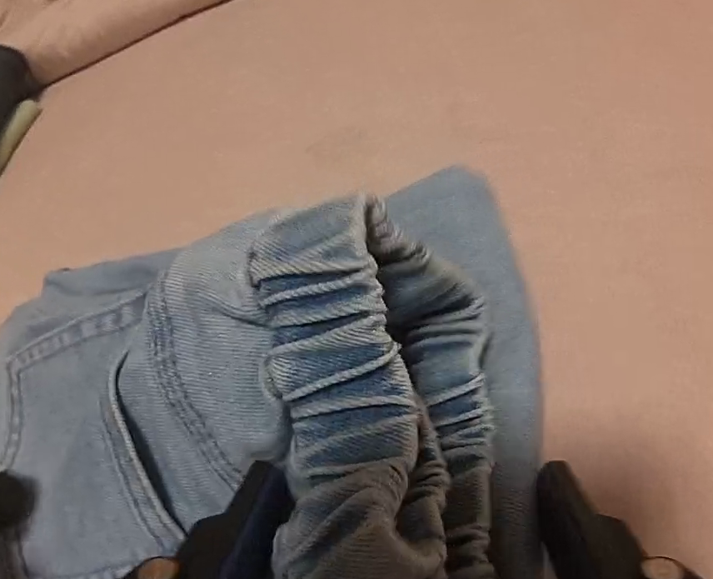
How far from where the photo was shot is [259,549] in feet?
0.28

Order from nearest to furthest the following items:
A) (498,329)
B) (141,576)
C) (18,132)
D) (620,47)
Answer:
(141,576), (498,329), (620,47), (18,132)

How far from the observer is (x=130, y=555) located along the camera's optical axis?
0.412ft

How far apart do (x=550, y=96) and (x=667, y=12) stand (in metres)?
0.13

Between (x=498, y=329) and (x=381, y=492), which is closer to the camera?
(x=381, y=492)

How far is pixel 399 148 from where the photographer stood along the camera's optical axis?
0.23 meters

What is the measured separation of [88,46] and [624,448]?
0.58 meters

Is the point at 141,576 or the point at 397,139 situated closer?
the point at 141,576

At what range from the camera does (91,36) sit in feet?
1.47

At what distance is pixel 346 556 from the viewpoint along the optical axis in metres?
0.08

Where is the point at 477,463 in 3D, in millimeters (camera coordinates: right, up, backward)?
(27, -39, -110)

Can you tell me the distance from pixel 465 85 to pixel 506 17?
81 mm

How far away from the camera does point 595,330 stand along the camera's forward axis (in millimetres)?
152

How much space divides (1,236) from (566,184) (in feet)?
1.26

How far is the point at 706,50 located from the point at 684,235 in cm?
14.9

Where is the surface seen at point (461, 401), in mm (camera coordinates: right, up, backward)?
(24, -26, -117)

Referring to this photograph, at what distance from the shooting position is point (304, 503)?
0.09 m

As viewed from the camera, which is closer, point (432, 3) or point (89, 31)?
point (432, 3)

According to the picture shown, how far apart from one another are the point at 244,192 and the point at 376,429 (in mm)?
177

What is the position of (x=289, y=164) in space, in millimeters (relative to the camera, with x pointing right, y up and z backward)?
(-33, 61, -247)

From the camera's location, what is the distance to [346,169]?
0.23 metres

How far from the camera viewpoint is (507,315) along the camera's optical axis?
0.16m

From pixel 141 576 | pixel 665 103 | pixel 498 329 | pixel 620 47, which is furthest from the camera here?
pixel 620 47
